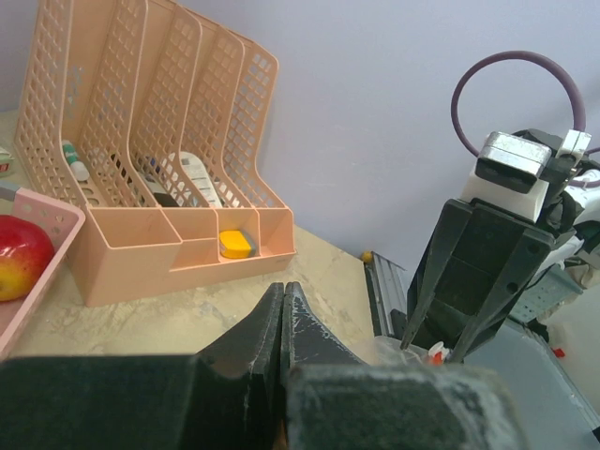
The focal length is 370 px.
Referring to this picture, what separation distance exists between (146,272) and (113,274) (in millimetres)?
37

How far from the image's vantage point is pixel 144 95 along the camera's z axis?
0.592m

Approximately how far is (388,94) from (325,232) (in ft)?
1.084

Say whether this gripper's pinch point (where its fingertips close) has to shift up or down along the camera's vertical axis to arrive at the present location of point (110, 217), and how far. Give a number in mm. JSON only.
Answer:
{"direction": "up", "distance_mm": 37}

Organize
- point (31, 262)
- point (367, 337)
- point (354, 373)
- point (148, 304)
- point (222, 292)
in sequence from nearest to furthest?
point (354, 373) < point (31, 262) < point (148, 304) < point (222, 292) < point (367, 337)

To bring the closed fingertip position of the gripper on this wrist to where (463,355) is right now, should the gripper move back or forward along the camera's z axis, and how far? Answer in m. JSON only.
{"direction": "forward", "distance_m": 0.132}

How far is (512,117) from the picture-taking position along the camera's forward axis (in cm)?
71.4

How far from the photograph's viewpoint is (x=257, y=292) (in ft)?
1.835

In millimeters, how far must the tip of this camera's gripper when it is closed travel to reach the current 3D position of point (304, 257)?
568

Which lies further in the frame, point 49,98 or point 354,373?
point 49,98

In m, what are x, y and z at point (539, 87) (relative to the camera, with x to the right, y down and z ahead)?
(0.445, -0.267, 0.684)

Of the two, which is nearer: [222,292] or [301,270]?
[222,292]

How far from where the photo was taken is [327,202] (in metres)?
0.827

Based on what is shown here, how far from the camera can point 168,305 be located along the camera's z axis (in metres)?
0.449

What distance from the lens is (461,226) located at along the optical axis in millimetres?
283

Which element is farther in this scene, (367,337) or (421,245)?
(421,245)

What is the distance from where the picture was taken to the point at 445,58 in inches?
26.44

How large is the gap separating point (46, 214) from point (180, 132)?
0.763 ft

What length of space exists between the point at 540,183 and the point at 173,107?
1.629 ft

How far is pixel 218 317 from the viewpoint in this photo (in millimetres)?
477

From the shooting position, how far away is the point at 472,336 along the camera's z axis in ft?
0.911

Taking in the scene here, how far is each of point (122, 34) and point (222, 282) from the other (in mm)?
362

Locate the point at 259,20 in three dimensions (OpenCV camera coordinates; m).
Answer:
(-0.084, -0.380, 0.662)

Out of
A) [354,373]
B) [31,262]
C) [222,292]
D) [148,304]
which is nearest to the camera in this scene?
[354,373]

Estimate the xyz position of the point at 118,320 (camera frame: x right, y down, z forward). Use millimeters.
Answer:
(-204, 101, 397)

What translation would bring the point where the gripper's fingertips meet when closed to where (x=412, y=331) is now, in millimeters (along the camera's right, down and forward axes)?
(93, 56, 136)

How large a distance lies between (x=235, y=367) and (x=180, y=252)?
0.426m
